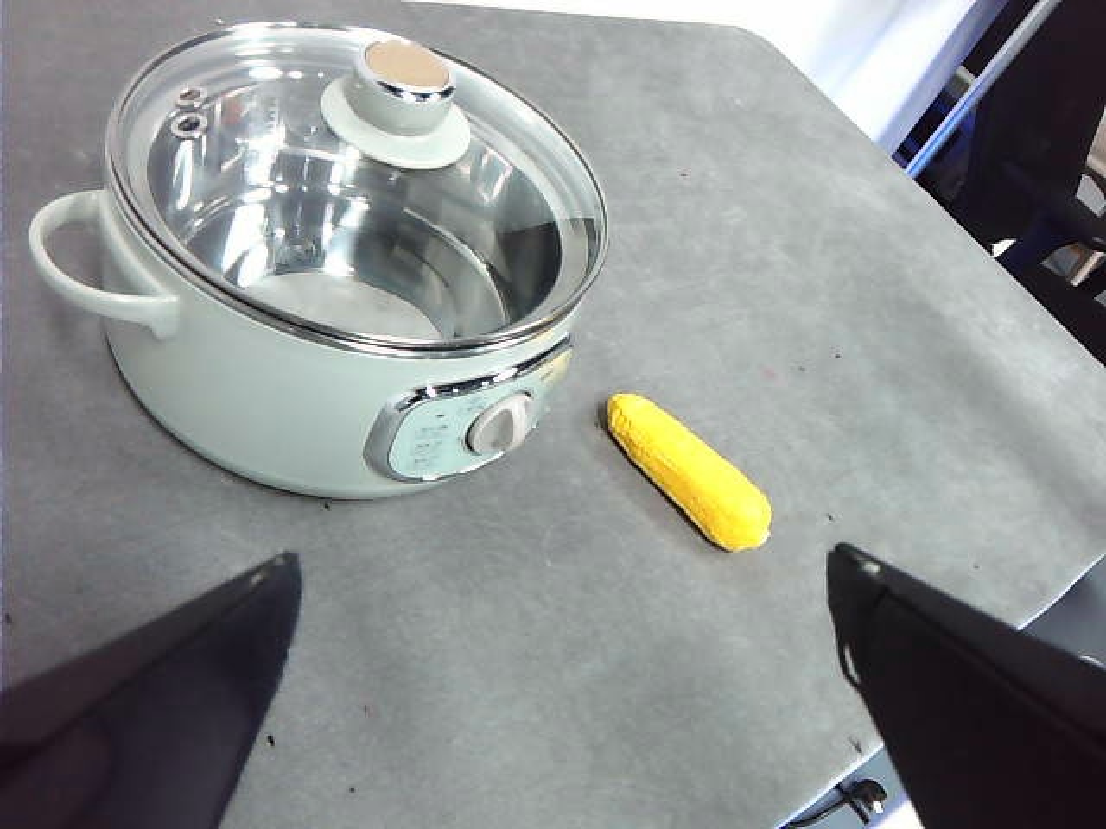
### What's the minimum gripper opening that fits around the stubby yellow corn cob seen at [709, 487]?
About 1.6 in.

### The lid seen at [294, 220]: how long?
Maybe 9.2 in.

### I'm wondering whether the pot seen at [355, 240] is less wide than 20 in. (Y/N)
Y

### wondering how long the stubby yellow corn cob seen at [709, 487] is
5.3 in.

